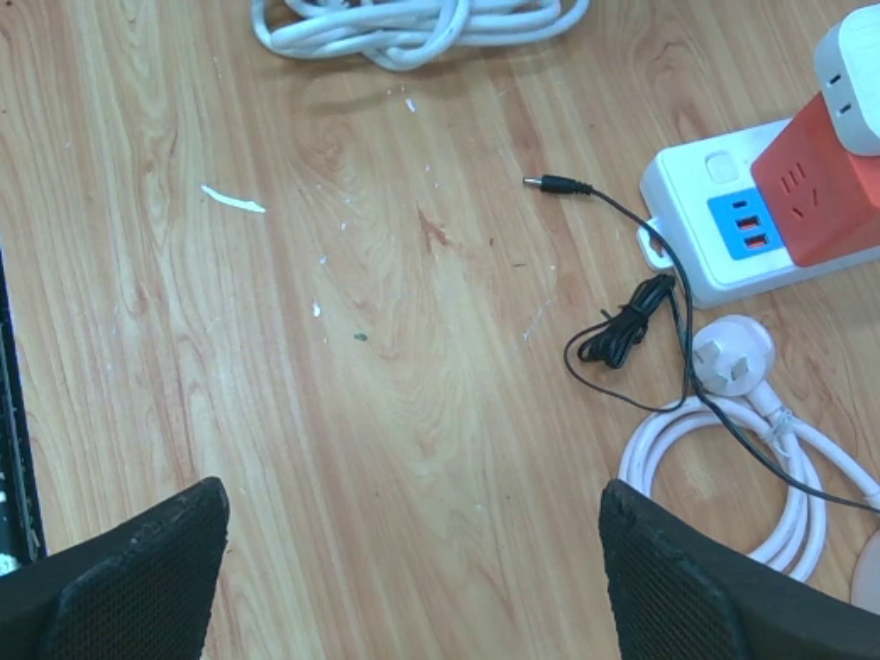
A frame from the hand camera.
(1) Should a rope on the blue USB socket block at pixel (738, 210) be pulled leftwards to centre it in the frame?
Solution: yes
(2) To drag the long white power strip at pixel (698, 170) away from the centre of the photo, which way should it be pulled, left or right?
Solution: right
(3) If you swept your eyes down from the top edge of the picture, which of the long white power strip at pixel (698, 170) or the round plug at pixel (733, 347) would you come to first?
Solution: the long white power strip
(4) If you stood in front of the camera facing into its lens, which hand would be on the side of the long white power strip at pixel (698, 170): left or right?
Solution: left
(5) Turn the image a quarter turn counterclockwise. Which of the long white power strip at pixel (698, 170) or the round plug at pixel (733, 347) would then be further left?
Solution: the long white power strip
